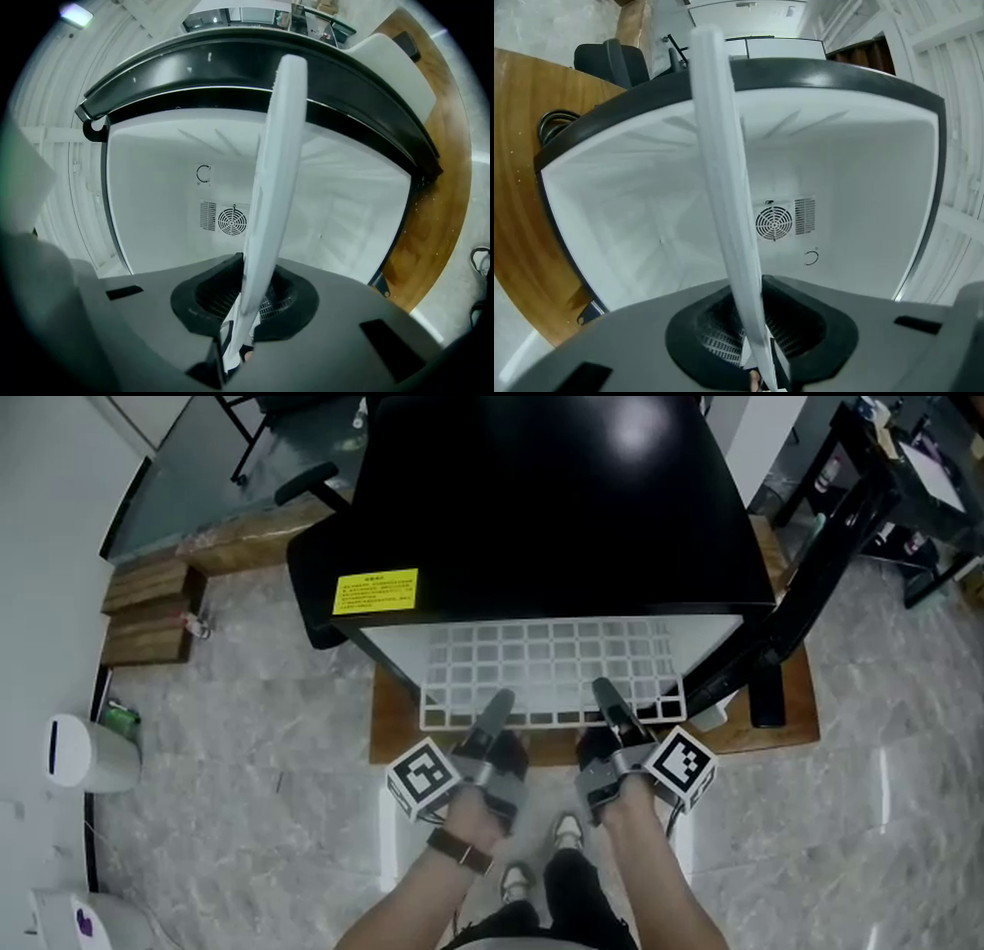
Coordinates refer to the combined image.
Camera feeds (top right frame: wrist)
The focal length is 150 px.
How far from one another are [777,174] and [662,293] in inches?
13.29

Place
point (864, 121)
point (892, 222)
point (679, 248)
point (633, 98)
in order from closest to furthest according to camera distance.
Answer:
1. point (633, 98)
2. point (864, 121)
3. point (892, 222)
4. point (679, 248)

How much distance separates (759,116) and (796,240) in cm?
29.5

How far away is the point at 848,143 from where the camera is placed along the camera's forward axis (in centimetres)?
22.1

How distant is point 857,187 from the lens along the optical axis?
0.212 meters

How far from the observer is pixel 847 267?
250mm

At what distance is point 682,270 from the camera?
1.149 ft

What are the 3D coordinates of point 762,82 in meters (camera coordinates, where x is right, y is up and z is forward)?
(0.012, 0.064, 0.074)

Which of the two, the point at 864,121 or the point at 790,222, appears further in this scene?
the point at 790,222

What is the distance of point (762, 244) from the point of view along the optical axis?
33.2 centimetres

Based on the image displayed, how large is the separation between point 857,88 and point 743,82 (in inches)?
2.87

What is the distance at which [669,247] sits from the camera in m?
0.325

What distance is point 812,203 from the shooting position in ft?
0.986

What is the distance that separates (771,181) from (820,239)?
0.617ft

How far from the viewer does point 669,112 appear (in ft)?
0.274

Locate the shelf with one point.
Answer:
(725, 174)

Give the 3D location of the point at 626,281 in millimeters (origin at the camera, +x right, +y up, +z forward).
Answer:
(-179, -127, 188)

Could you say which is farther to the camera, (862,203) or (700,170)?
(700,170)
